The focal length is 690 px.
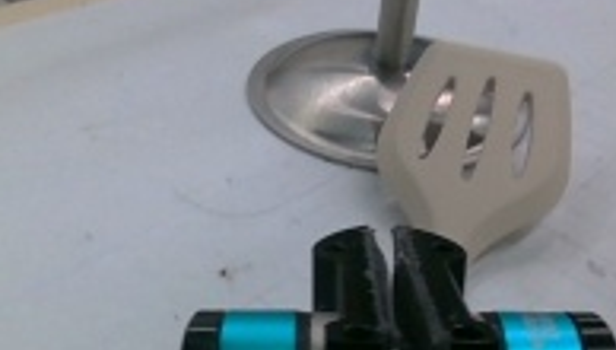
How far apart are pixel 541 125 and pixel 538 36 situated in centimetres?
17.8

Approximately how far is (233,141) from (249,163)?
0.02m

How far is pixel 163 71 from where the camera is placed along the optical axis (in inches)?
15.05

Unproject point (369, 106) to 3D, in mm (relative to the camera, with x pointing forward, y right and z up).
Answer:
(350, 31, 33)

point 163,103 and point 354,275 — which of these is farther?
point 163,103

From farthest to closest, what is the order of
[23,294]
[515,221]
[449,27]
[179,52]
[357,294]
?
1. [449,27]
2. [179,52]
3. [515,221]
4. [23,294]
5. [357,294]

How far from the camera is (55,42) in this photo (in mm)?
403

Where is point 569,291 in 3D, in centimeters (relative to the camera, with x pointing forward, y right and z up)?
(25.9, 10.0, -4.4)

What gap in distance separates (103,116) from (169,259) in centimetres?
11.1

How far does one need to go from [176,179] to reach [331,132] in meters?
0.08

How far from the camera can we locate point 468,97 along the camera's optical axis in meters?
0.30

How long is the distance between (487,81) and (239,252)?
0.443ft

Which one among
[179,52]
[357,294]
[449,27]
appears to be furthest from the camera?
[449,27]

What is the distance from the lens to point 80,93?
35.8 centimetres

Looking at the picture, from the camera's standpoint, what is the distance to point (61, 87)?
363mm

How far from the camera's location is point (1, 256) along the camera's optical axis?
0.846ft

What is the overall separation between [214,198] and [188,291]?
55mm

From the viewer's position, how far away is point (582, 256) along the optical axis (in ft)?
0.91

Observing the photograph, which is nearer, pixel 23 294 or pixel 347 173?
pixel 23 294

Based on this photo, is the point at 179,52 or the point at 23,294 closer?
the point at 23,294

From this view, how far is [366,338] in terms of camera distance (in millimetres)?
71

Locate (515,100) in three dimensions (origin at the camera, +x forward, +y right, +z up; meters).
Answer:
(0.301, 0.089, 0.032)

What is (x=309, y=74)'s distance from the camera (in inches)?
14.75
